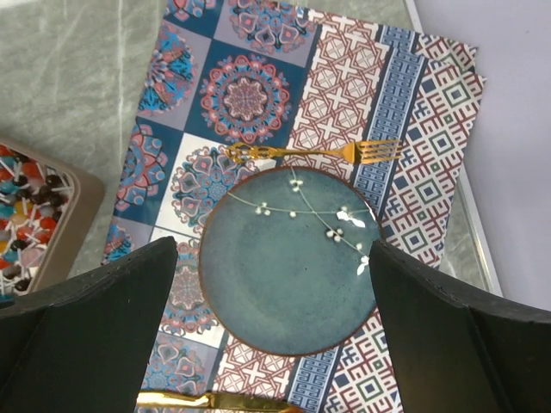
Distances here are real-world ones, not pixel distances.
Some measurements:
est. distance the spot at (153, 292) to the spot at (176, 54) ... 13.9in
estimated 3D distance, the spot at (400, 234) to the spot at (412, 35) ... 9.6in
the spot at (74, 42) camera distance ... 15.6in
